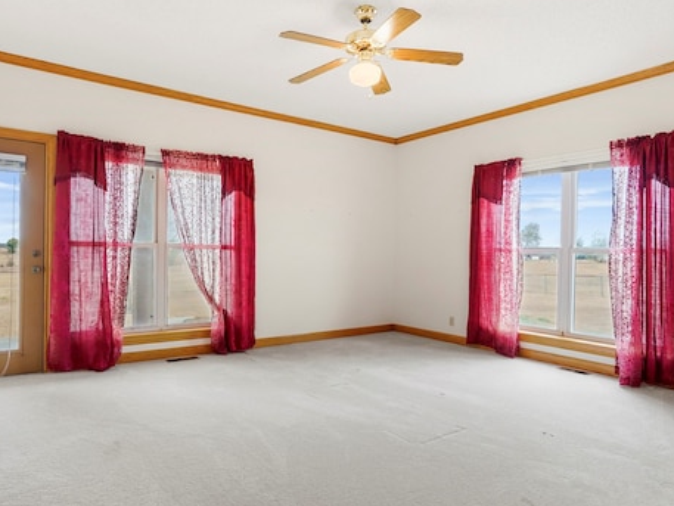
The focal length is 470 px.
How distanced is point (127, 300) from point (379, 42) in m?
3.27

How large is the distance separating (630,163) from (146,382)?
453 cm

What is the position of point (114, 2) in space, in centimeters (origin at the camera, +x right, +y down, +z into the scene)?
(-144, -161, 297)

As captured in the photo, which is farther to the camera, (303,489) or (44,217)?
(44,217)

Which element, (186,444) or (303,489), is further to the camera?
(186,444)

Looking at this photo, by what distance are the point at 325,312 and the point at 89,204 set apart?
2.99 metres

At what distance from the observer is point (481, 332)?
535cm

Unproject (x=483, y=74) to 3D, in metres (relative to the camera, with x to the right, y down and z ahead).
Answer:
(1.28, -1.57, 4.21)

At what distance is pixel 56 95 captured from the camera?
4026mm

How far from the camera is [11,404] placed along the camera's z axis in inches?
123

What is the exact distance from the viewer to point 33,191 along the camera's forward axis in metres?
3.92

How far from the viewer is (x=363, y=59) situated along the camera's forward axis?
3.17 m

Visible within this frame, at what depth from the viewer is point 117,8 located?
3.04 m

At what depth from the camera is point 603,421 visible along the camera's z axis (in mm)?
3170

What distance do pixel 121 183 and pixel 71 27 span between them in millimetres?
1394

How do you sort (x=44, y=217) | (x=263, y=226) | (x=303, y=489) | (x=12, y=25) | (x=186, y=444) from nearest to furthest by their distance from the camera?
(x=303, y=489) → (x=186, y=444) → (x=12, y=25) → (x=44, y=217) → (x=263, y=226)

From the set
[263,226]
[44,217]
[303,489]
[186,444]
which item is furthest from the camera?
[263,226]

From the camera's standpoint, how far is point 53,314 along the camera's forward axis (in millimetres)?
3927

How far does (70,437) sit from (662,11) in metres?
4.52

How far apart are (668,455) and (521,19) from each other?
2.82 m

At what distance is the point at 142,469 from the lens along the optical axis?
2.27 meters

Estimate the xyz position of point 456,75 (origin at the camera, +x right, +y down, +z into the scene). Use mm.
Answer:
(1058, -1576, 4248)
